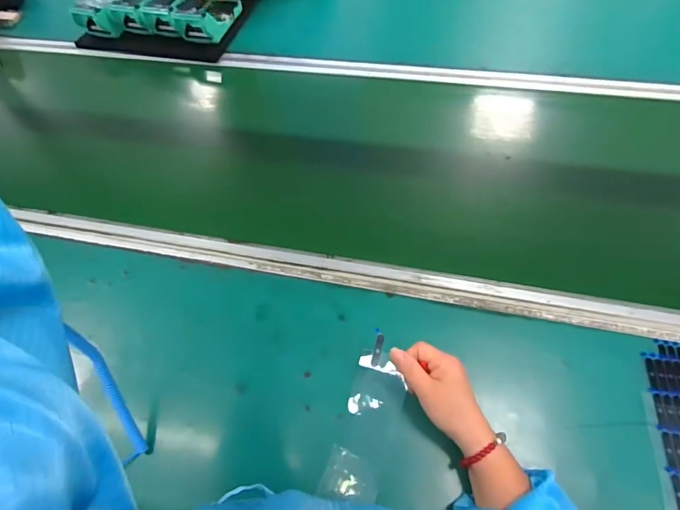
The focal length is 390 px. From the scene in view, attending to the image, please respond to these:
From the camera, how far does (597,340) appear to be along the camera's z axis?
47.2 cm

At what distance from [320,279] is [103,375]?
10.99 inches

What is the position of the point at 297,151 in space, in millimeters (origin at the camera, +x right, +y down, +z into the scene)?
(-95, -231, 880)

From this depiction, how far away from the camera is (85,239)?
0.622 m

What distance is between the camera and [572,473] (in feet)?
1.394

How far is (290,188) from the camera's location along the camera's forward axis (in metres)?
0.907

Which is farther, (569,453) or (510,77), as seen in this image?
(510,77)

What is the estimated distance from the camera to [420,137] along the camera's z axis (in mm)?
840

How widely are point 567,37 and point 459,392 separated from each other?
1.563m

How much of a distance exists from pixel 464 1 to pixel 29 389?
1.626 metres

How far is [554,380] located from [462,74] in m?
0.583

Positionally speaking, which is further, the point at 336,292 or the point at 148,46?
the point at 148,46

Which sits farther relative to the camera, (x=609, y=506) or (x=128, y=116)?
(x=128, y=116)

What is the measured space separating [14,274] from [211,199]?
1066 millimetres

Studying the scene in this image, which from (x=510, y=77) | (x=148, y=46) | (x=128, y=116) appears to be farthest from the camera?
(x=128, y=116)

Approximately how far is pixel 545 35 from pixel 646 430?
4.791ft

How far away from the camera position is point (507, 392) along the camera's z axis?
465mm

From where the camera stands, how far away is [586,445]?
0.431m

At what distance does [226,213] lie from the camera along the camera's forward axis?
4.159 ft

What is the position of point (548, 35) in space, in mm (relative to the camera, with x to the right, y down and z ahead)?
(752, -790, 1424)

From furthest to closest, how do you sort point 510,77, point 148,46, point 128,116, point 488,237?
point 128,116
point 148,46
point 488,237
point 510,77

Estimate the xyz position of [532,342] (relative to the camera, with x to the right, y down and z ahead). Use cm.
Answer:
(23.1, 10.4, 47.4)

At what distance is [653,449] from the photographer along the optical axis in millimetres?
416
